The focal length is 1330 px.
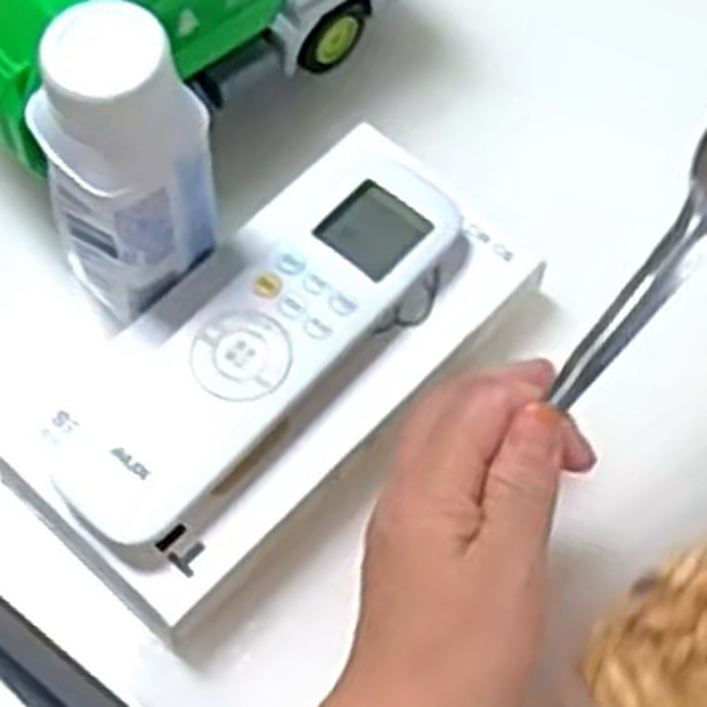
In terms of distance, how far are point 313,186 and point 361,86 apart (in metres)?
0.10

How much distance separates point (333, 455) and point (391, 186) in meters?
0.10

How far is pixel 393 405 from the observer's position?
46.5 cm

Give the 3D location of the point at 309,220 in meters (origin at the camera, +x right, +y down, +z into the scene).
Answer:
(-0.016, -0.048, 0.481)

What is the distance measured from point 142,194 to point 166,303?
0.209 feet

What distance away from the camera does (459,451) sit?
0.40 meters

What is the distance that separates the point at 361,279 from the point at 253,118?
0.376 feet

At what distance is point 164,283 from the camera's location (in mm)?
480

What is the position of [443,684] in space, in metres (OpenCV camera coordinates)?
(0.024, 0.090, 0.367)

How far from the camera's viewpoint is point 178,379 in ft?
1.46

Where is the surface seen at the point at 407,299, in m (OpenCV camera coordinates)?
(0.019, -0.019, 0.481)

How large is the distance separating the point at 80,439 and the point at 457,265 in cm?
15.2

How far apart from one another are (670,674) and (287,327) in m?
0.17

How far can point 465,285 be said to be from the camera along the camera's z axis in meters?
0.49

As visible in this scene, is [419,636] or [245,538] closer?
[419,636]

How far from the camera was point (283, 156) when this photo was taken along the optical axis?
56.5 cm

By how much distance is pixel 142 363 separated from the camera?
45.3 centimetres

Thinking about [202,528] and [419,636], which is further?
[202,528]

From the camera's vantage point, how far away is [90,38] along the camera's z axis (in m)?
0.40

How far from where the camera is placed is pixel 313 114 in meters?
0.57
